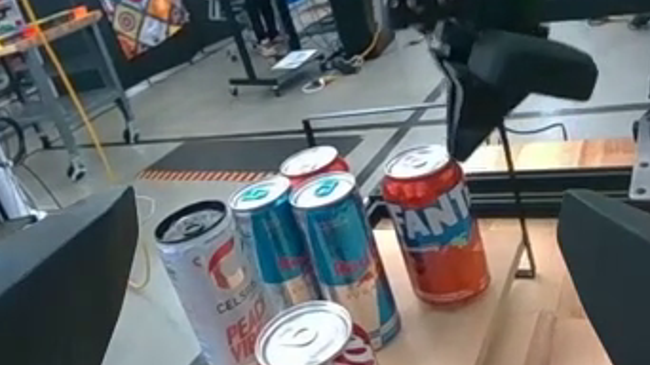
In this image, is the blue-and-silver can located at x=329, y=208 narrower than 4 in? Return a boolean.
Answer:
True
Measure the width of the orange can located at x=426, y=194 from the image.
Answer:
2.3 in.
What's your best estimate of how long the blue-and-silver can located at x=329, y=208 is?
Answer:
5.4 in.
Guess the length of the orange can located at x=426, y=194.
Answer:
5.0 in.
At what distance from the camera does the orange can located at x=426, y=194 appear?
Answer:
18.1 in.
